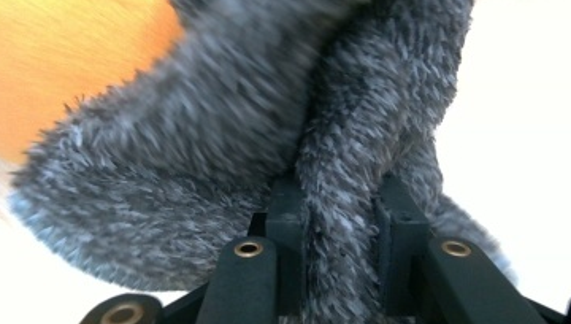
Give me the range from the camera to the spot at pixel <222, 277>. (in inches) Close to 2.4 in.
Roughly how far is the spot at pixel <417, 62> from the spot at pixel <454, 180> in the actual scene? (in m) About 0.076 m apart.
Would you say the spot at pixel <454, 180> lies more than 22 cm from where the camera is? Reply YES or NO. NO
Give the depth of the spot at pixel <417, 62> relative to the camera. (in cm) I'd say 8.6 cm.
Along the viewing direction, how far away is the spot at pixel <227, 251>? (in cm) About 6.8 cm from the camera.
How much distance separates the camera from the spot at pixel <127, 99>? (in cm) It's 9.0 cm away.
